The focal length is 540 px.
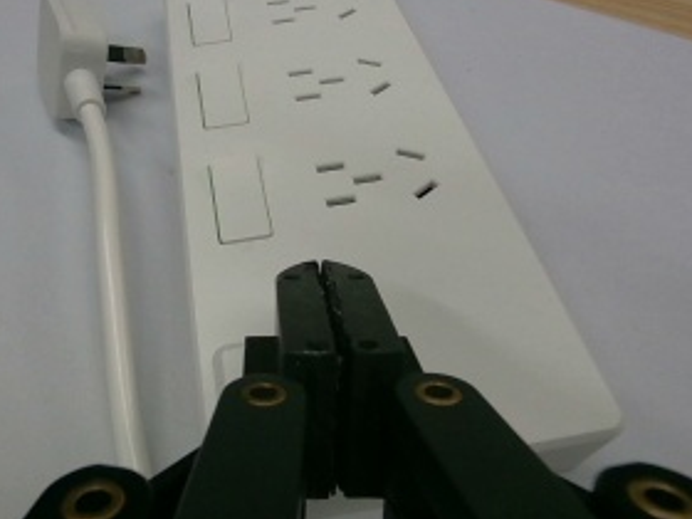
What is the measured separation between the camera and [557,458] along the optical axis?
119 millimetres

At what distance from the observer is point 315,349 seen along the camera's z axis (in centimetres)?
7.5

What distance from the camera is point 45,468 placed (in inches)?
4.75

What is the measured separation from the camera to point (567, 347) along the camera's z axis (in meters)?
0.124

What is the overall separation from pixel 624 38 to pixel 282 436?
0.803 feet

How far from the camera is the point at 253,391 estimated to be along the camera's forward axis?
2.74 inches

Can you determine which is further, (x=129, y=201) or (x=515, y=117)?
(x=515, y=117)

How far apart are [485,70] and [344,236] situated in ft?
0.406

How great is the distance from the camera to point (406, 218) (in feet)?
0.465

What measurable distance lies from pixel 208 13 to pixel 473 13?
12.0cm

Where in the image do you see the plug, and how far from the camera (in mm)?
(75, 35), 168 mm

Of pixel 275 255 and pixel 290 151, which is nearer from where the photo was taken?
pixel 275 255

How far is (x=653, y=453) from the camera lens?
137 mm

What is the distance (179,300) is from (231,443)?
10.0cm

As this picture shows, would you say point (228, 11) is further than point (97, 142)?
Yes

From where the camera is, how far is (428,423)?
0.064 meters

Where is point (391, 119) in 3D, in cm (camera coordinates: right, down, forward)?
(1.3, -4.2, 16.4)

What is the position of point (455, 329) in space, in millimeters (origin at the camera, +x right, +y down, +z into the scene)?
(24, 16, 124)
